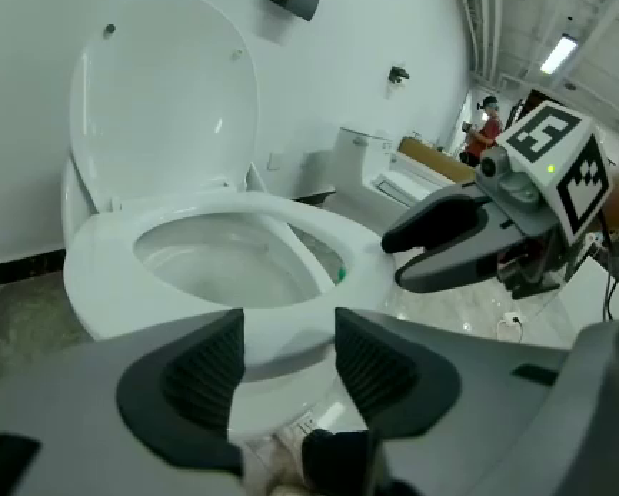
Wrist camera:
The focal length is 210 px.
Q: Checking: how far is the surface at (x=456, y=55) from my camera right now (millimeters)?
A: About 1975 millimeters
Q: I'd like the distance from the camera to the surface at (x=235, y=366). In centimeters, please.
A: About 9.1 centimeters
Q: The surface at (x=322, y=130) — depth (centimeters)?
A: About 111.1 centimeters
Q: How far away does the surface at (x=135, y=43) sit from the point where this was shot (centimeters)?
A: About 18.7 centimeters
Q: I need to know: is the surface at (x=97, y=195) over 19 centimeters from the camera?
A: Yep
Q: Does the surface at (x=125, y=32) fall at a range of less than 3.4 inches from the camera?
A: Nope
